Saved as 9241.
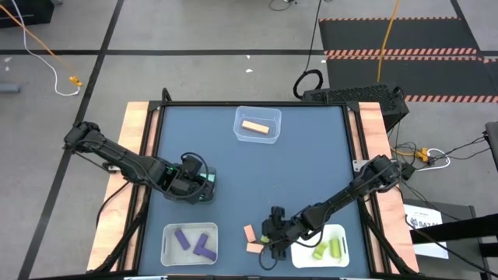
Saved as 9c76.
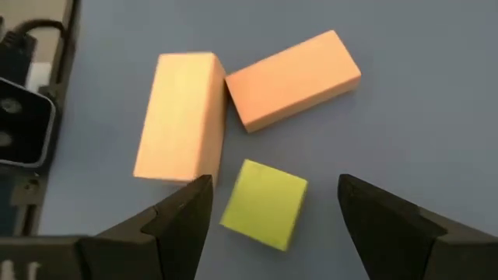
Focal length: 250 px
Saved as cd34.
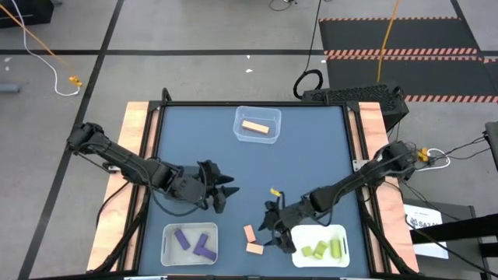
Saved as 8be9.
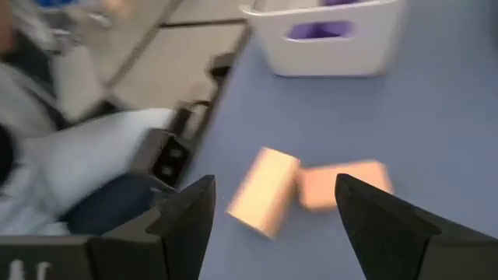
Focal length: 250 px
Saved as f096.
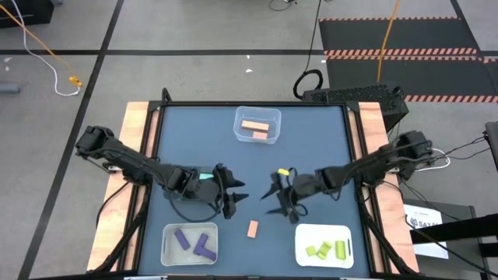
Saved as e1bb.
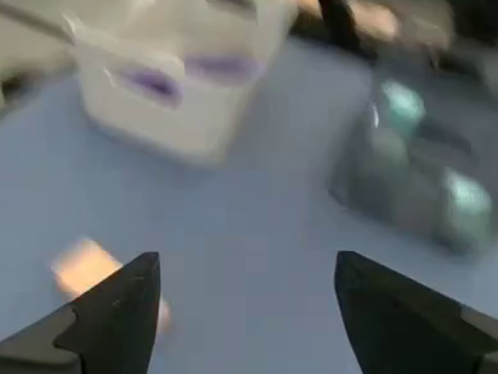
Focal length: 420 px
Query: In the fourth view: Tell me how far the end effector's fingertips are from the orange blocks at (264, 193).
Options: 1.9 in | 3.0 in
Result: 3.0 in
